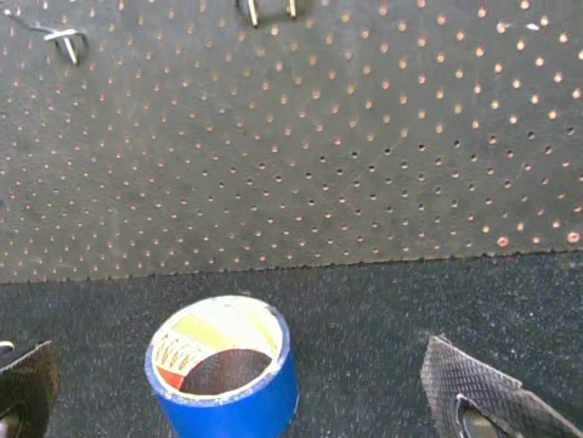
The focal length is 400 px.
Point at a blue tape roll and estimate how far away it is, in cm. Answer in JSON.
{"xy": [249, 411], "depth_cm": 21.6}
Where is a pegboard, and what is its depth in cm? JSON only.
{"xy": [371, 132], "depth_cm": 31.1}
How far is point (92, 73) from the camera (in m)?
0.33
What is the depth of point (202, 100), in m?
0.32
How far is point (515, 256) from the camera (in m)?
0.34
